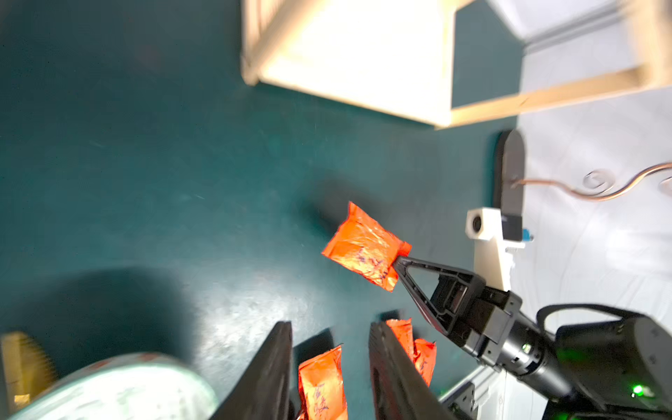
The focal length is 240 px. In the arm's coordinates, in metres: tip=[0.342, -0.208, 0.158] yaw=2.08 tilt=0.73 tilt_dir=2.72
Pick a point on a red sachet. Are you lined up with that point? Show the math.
Red sachet: pixel (362, 247)
Where the gripper would land if lowered vertically: (238, 255)
Offset right in the image ~ 0.100 m
Offset up in the image ~ 0.003 m
Image right, in the arm's axes = (cos(yaw), sin(yaw)) = (cos(2.08), sin(2.08)) = (-0.487, 0.873)
Image up, in the arm's axes = (-sin(yaw), cos(yaw)) = (-0.873, -0.487)
Move = offset right * image right + offset up * image up = 0.100 * (-0.487, 0.873) + 0.003 * (-0.873, -0.487) = (-0.051, 0.086) m
New position = tip + move = (0.342, -0.208) + (-0.051, 0.086) = (0.291, -0.122) m
Distance to move = sqrt((-0.051)**2 + 0.086**2) = 0.100 m
Lined up (within 0.02 m)? 0.100 >= 0.02, so no
